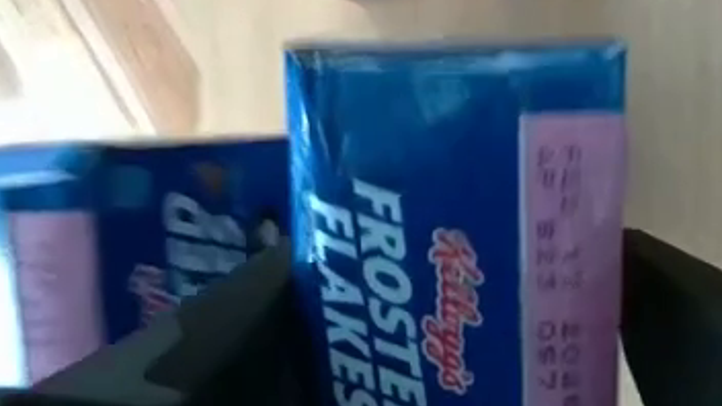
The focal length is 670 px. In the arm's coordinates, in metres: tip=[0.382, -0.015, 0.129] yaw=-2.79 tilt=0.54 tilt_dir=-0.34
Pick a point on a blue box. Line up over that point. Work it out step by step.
Blue box: at (452, 263)
Spot straight below the gripper: (475, 260)
Error right in the picture ≈ 0.008 m (measured in the arm's xy plane; from this camera angle, the point appears left of the landing spot)
Error up in the picture ≈ 0.005 m
Picture right, in the arm's axes = (cos(yaw), sin(yaw)) = (cos(-2.79), sin(-2.79)) = (-0.939, -0.344)
Picture up, in the arm's axes = (-sin(yaw), cos(yaw)) = (0.344, -0.939)
Move = error right × picture right + error up × picture up = 0.008 × (-0.939, -0.344) + 0.005 × (0.344, -0.939) = (-0.006, -0.007) m
Goal = tip + move = (0.382, -0.015) + (-0.006, -0.007) = (0.376, -0.022) m
Distance to move = √((-0.006)² + (-0.007)²) = 0.009 m
Already lined up (within 0.02 m)? 0.009 < 0.02, so yes
